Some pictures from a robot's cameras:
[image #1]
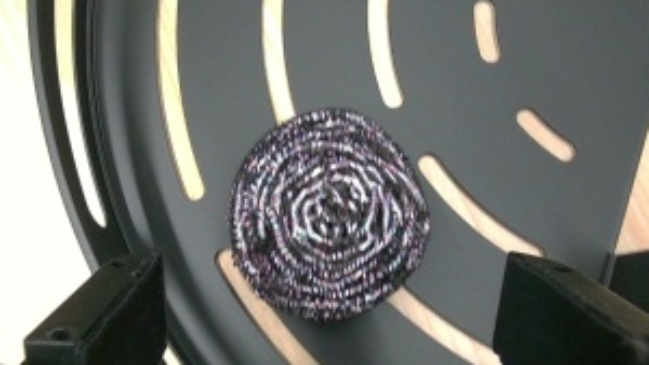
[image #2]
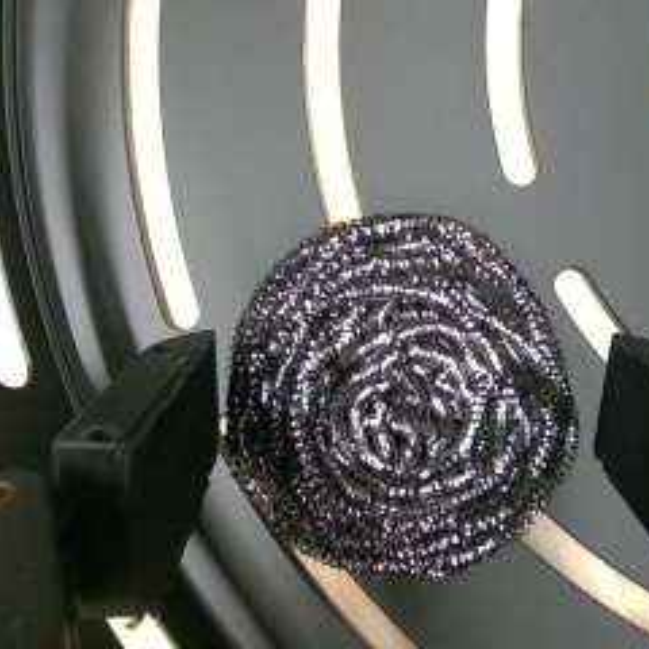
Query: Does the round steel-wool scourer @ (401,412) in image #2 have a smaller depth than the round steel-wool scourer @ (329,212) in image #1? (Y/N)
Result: Y
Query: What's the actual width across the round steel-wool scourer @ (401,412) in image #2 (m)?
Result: 0.054
